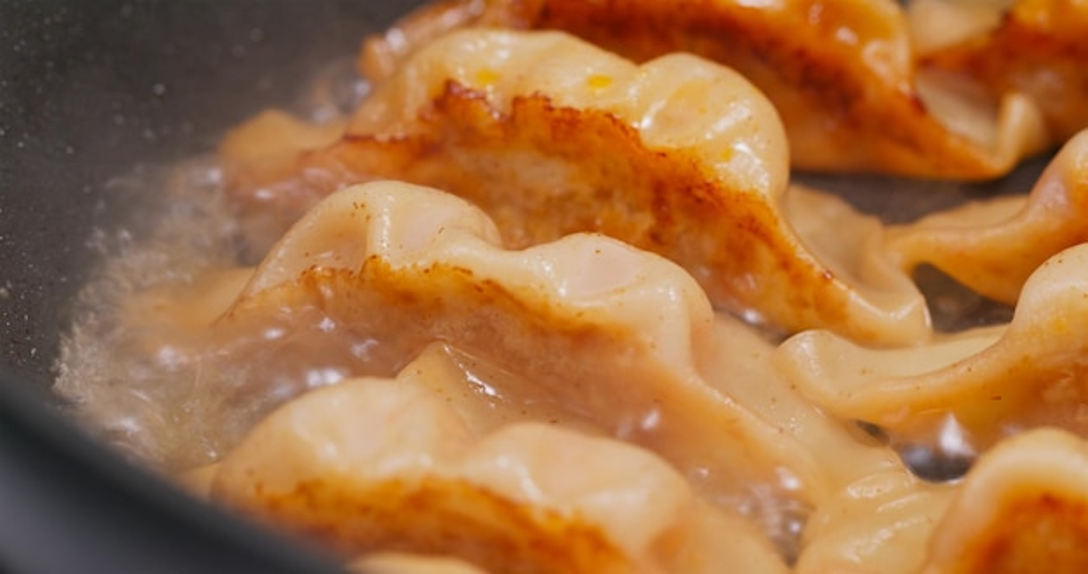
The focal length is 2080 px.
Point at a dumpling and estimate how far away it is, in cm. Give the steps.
Position in the image: (600, 171)
Opposite edges: (240, 129), (913, 286)
Size in the image = √((913 − 240)² + (286 − 129)²) = 691 px
Actual size ≈ 8.3 cm
Depth = focal length × actual size / size in the image = 2080 × 8.3 / 691 = 25.0 cm
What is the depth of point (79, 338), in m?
0.246
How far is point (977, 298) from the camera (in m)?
0.258
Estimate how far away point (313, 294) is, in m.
0.236
